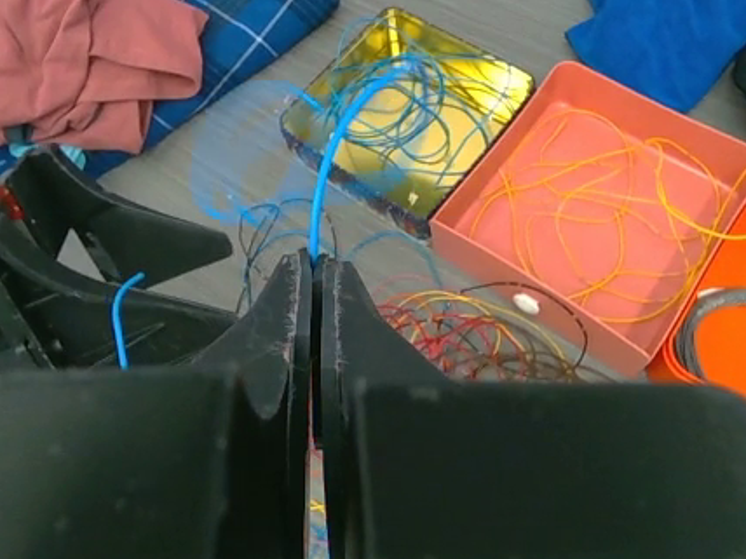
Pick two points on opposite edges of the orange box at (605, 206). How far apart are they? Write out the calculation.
Actual span ≈ 18.9 cm
Edges: (500, 137), (701, 269)
Apparent span = √((701 − 500)² + (269 − 137)²) = 240 px
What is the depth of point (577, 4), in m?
0.688
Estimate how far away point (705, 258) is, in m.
0.539
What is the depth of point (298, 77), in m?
0.700
